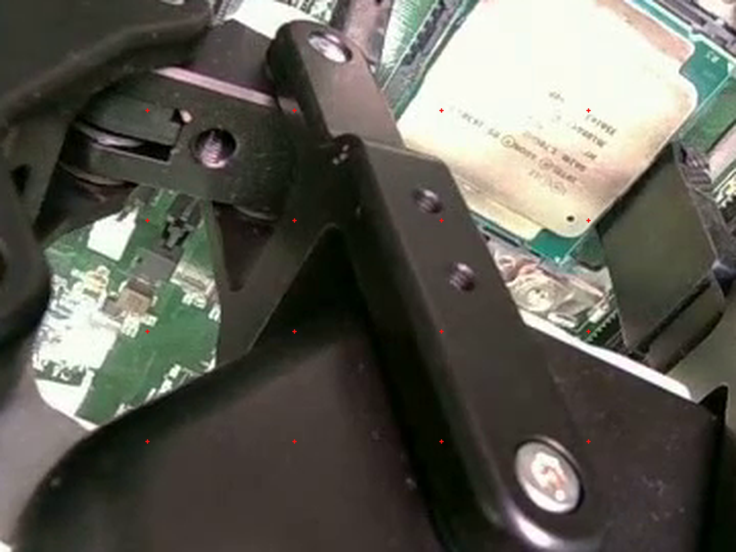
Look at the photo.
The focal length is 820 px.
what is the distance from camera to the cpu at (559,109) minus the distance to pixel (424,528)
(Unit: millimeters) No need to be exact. 71 millimetres
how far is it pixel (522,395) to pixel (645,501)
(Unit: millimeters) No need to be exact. 19 millimetres
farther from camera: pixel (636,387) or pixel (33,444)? pixel (636,387)
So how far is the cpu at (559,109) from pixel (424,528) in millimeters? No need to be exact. 91 millimetres
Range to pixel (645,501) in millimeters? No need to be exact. 79 millimetres
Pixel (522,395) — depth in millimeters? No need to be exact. 74 millimetres
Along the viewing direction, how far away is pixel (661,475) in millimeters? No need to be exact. 83 millimetres
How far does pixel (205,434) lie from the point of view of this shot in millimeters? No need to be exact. 66 millimetres
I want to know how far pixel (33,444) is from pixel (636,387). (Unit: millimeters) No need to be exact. 63 millimetres
